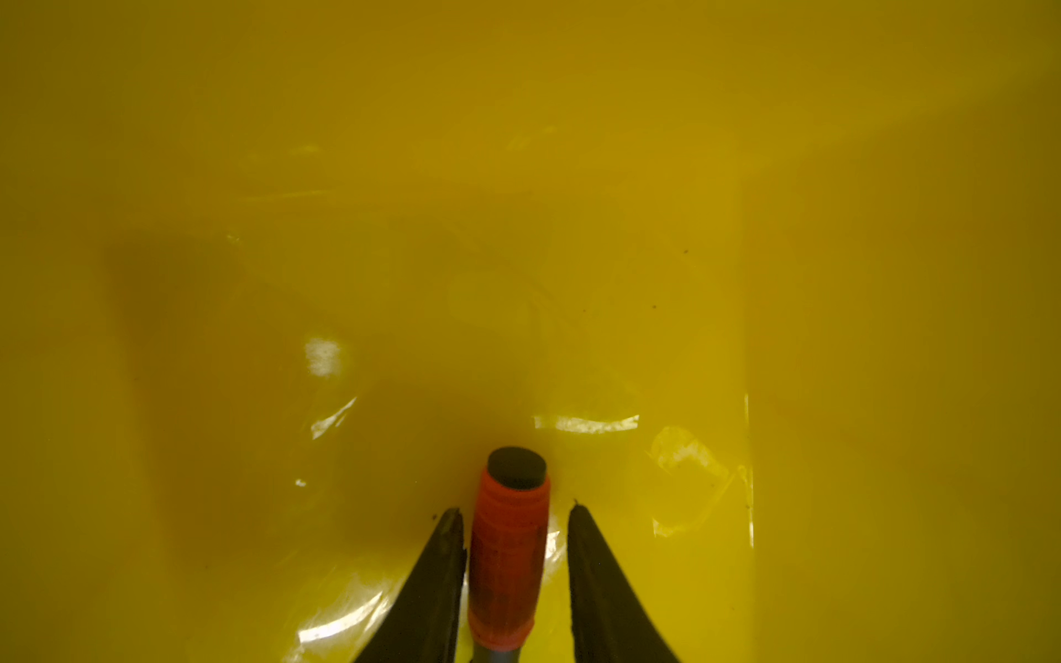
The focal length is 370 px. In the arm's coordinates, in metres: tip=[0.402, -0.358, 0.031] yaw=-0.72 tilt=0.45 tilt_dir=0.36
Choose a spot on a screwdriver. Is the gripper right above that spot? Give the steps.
Screwdriver: at (508, 563)
Spot straight below the gripper: (517, 536)
Gap right in the image ≈ -0.005 m
Gap up in the image ≈ 0.000 m
Image right, in the arm's axes = (cos(yaw), sin(yaw)) = (cos(-0.72), sin(-0.72)) = (0.752, -0.659)
Image up, in the arm's axes = (-sin(yaw), cos(yaw)) = (0.659, 0.752)
Move = gap right × image right + gap up × image up = -0.005 × (0.752, -0.659) + 0.000 × (0.659, 0.752) = (-0.004, 0.003) m
Target = tip + move = (0.402, -0.358) + (-0.004, 0.003) = (0.398, -0.355) m
Length of the move = √((-0.004)² + 0.003²) = 0.005 m
Lined up (within 0.02 m)? 0.005 < 0.02, so yes
